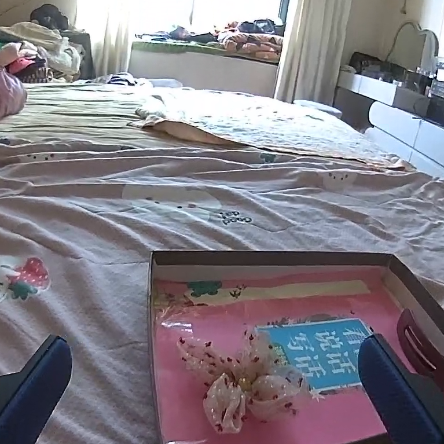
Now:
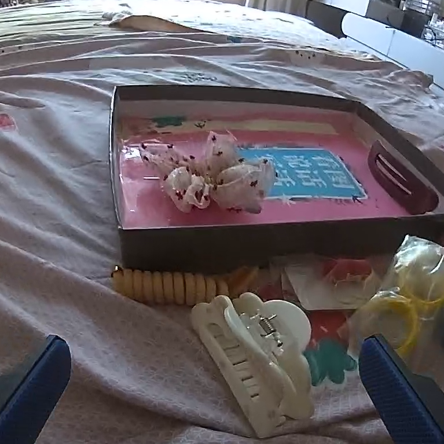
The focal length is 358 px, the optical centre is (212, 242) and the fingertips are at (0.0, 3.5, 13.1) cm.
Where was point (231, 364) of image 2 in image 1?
out of view
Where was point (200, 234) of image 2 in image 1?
out of view
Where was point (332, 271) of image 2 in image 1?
out of view
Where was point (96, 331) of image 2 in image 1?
out of view
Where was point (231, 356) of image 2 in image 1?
out of view
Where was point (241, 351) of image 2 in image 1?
out of view
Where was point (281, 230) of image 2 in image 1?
out of view
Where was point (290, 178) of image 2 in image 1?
[321, 366]
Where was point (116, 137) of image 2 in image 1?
[153, 319]
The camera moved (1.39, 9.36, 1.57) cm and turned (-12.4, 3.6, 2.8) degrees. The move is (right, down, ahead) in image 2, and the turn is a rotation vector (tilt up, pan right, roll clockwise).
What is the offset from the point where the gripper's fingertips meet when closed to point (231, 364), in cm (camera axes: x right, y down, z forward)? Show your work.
Match in image 1: out of view, so can't triangulate
Depth: about 15.3 cm
Right of the camera: about 0.9 cm
Down from the camera: about 5.4 cm
From the fingertips = (right, down, depth) - fingertips = (0.9, 5.4, 15.3) - (0.0, 3.5, 13.1) = (0.9, 1.9, 2.2) cm
Between the fingers? no
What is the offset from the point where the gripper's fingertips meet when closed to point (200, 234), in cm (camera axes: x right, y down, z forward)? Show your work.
Match in image 1: out of view, so can't triangulate
Depth: about 18.9 cm
Right of the camera = (x - centre x) * depth / focal length = (200 - 212) * 18.9 / 358 = -0.6 cm
Down from the camera = (y - centre y) * depth / focal length = (234 - 242) * 18.9 / 358 = -0.4 cm
From the fingertips = (right, down, depth) - fingertips = (-0.6, -0.4, 18.9) - (0.0, 3.5, 13.1) = (-0.6, -3.9, 5.8) cm
Between the fingers? no
